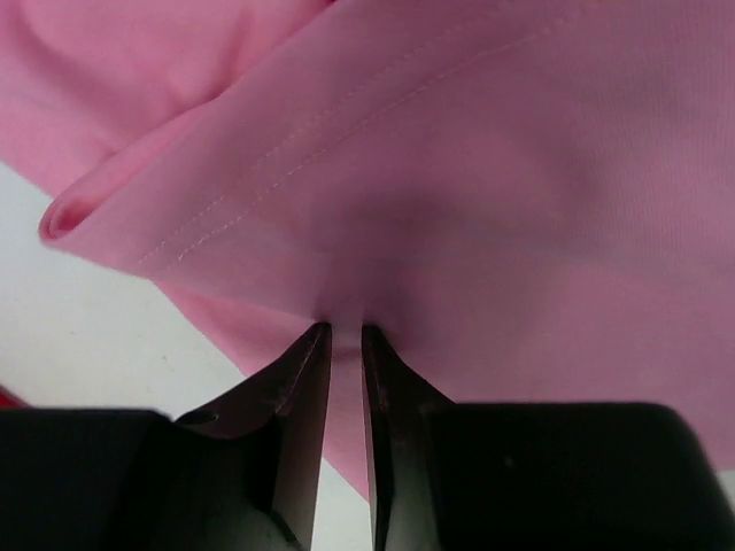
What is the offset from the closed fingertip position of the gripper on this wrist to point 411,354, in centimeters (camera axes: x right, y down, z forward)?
(2.2, 0.7, 0.1)

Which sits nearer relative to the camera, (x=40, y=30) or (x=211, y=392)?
(x=40, y=30)

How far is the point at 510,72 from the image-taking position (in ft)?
0.32

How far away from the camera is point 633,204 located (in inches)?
4.35

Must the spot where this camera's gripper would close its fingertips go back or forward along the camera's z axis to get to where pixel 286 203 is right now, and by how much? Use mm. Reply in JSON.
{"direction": "back", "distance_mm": 25}

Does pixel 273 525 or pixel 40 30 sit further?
pixel 40 30

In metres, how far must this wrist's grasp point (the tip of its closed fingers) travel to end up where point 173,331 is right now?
0.07

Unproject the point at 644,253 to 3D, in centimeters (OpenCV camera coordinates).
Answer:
(7.5, -0.8, 11.8)

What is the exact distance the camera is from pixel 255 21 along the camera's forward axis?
102 millimetres

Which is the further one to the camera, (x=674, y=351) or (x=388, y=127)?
(x=674, y=351)

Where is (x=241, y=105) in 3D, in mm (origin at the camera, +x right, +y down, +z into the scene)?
(-29, -42, 106)

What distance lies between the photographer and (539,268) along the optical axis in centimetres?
12.8

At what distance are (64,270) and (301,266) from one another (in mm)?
95

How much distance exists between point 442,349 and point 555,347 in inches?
1.38

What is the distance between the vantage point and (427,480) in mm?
37

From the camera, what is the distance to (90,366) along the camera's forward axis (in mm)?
196

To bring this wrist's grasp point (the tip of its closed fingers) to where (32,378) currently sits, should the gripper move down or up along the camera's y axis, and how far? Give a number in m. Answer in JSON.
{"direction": "down", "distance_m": 0.028}

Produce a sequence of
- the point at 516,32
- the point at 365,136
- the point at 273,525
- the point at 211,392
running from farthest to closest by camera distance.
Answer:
the point at 211,392 > the point at 365,136 > the point at 516,32 > the point at 273,525

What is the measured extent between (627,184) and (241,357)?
0.440 feet

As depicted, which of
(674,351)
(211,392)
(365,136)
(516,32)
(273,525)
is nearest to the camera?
(273,525)

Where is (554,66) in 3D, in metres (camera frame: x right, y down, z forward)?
(0.041, -0.047, 0.096)

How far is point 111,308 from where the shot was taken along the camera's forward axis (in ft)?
0.56

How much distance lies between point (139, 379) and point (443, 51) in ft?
0.58

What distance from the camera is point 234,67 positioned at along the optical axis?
0.11 metres

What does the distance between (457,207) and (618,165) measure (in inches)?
1.53

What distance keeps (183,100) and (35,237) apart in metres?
0.09

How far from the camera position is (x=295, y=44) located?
94mm
